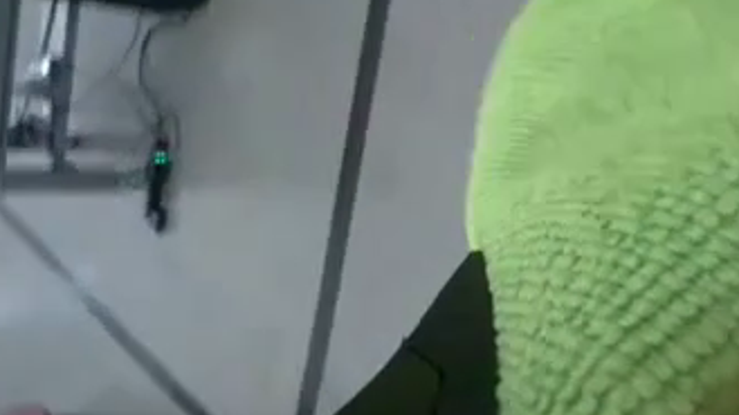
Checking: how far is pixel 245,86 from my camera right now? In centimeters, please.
I'd say 212 cm.
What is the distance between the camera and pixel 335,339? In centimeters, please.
It's 188 cm away.
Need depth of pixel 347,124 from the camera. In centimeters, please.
It's 180 cm away.
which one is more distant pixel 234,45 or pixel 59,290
Pixel 59,290 is more distant.
